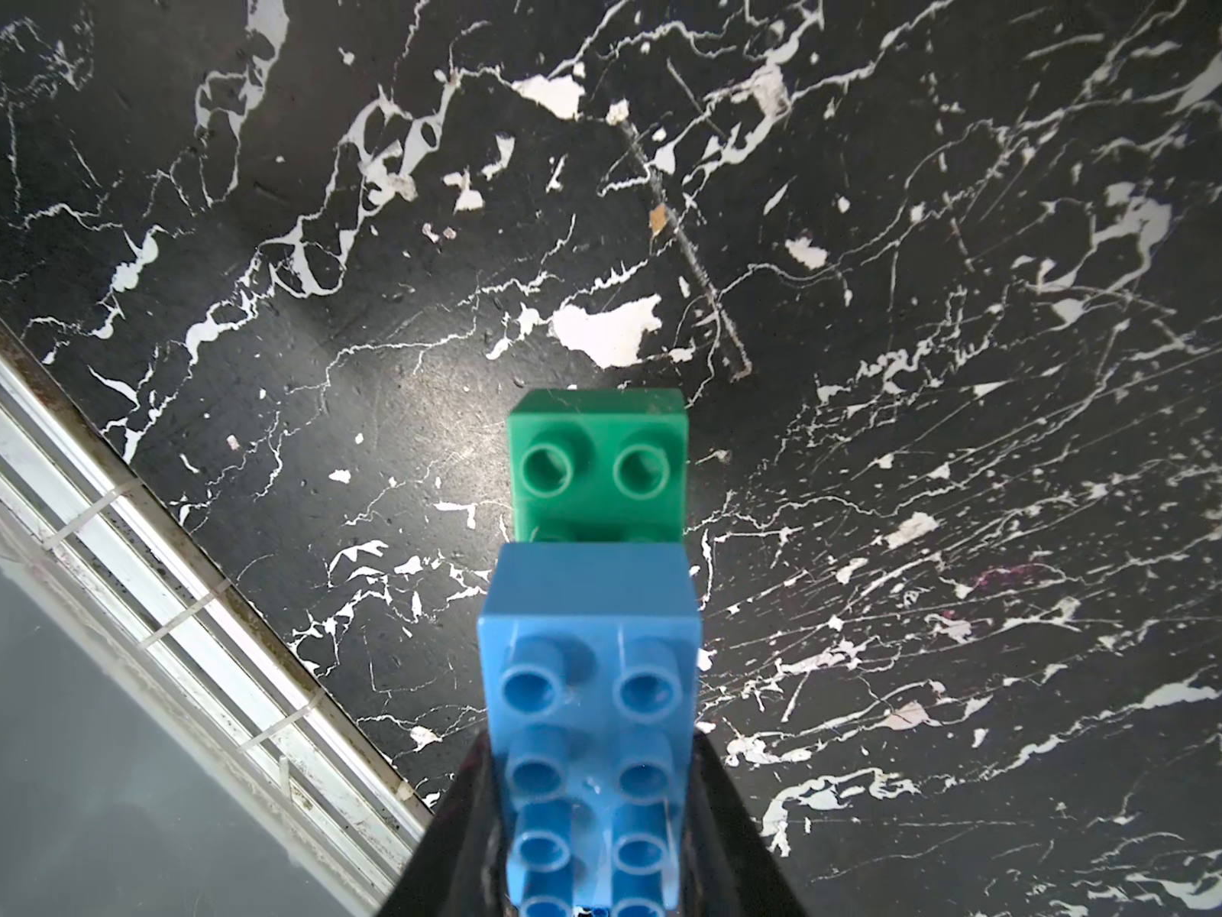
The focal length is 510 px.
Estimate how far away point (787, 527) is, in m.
0.214
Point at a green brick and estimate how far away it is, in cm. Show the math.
Location: (597, 447)
Opposite edges: (510, 465), (685, 465)
Span in pixels = 685 - 510 = 175 px
Physical span ≈ 3.0 cm
Distance from the camera = focal length · physical span / span in pixels = 510 · 3.0 / 175 = 8.7 cm
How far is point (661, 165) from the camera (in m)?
0.174
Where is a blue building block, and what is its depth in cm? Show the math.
Location: (592, 619)
Opposite edges: (489, 729), (692, 729)
Span in pixels = 692 - 489 = 203 px
Physical span ≈ 3.1 cm
Distance from the camera = focal length · physical span / span in pixels = 510 · 3.1 / 203 = 7.8 cm
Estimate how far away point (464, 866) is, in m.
0.065
